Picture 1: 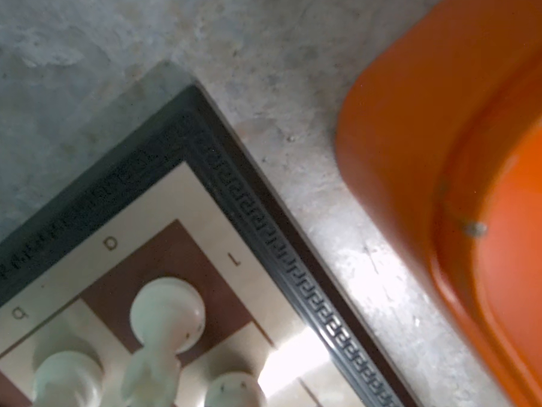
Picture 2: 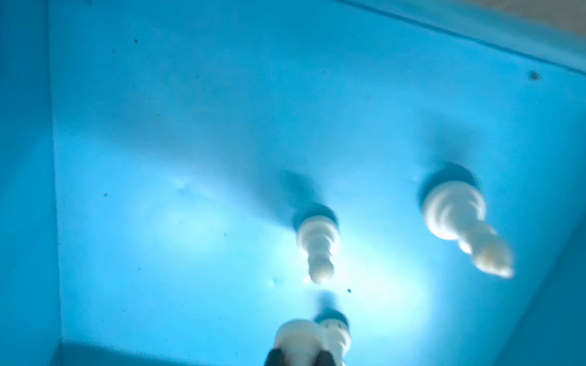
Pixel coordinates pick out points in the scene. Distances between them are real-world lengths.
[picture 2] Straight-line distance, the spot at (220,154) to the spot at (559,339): 132 millimeters.
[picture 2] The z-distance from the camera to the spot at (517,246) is 122 millimeters.
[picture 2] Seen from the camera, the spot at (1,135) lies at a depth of 87 millimeters.
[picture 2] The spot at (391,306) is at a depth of 134 millimeters.
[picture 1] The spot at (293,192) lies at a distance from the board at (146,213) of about 39 millimeters.
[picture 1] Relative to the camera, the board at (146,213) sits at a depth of 93 millimeters.
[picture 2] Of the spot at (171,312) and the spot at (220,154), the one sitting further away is the spot at (171,312).
